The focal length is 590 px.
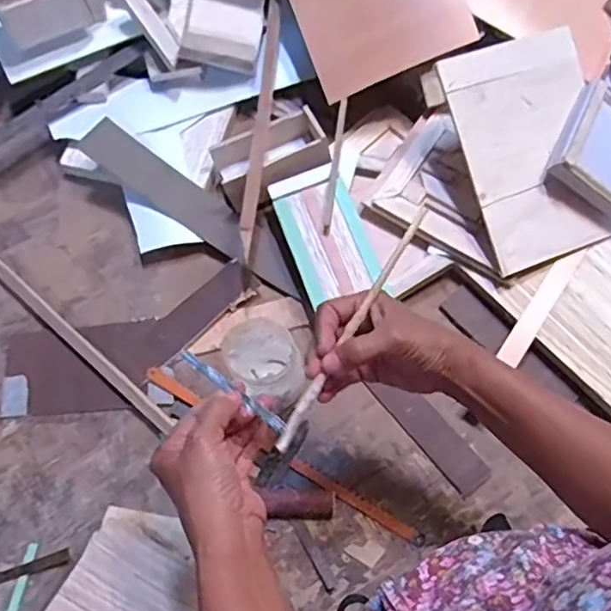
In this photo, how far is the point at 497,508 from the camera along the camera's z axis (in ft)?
1.701

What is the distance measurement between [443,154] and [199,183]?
0.263 m

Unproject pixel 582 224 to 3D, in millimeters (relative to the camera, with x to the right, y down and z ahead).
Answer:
(287, -82, 596)

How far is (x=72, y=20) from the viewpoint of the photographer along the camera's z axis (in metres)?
0.700

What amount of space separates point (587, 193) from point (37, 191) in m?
0.584

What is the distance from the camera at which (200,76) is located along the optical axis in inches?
27.86

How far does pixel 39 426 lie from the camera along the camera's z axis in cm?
58.4

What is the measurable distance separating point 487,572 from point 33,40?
0.690 meters

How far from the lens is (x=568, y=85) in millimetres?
594

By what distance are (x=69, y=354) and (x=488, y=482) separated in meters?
0.428

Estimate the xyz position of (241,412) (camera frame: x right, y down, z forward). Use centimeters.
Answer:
(-4.3, 7.6, 41.0)

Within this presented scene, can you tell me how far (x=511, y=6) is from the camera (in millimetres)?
678

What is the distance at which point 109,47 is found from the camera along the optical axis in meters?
0.721

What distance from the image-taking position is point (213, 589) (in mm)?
328

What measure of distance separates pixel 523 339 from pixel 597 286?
0.316 ft

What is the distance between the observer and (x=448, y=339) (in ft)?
1.362

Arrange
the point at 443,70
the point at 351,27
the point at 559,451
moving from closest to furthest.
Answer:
the point at 559,451
the point at 443,70
the point at 351,27

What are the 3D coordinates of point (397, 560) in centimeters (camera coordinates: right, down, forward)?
(8.4, 23.3, 50.7)

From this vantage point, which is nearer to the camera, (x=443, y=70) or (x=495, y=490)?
(x=495, y=490)

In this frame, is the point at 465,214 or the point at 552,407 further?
the point at 465,214

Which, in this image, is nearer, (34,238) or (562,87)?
(562,87)

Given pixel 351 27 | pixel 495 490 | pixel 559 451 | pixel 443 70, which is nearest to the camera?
pixel 559 451

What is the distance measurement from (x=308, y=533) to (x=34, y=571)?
0.806ft
